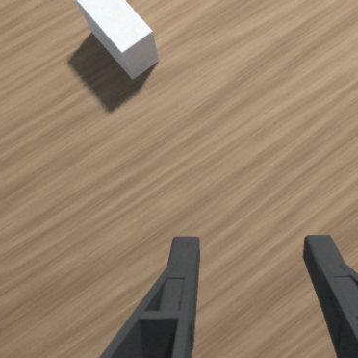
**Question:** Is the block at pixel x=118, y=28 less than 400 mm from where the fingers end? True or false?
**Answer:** true

